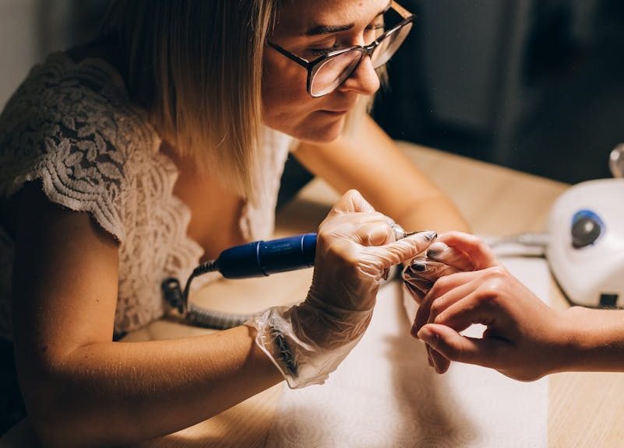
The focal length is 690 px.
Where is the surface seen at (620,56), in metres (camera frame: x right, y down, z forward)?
(0.67, -0.36, 1.49)

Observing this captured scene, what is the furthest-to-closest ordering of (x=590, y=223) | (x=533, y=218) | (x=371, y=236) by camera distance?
(x=533, y=218)
(x=590, y=223)
(x=371, y=236)

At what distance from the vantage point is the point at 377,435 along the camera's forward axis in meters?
0.81

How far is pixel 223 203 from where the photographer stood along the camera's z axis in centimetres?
110

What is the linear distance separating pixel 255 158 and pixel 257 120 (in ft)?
0.27

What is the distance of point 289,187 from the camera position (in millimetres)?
1521

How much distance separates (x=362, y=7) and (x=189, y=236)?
45 centimetres

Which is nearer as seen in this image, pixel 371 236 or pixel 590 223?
pixel 371 236

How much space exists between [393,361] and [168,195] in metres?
0.39

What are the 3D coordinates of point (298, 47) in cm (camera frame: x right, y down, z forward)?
(-2, -21, 81)

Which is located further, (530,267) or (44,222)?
(530,267)

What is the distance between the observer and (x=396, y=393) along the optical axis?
87 centimetres

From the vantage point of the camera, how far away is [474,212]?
1.26 meters

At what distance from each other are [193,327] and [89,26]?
2.51 ft

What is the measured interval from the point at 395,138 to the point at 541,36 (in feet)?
1.17

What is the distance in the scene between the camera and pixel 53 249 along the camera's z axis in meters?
0.77

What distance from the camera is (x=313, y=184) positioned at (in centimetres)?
135

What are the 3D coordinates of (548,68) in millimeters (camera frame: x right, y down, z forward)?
(500, -328, 1447)

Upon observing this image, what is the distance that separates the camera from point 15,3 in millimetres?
1276

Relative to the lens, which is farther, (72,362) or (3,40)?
(3,40)

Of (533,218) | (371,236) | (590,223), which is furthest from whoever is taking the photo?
(533,218)

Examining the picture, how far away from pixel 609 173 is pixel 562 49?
0.31 m

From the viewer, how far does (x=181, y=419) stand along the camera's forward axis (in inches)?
30.6
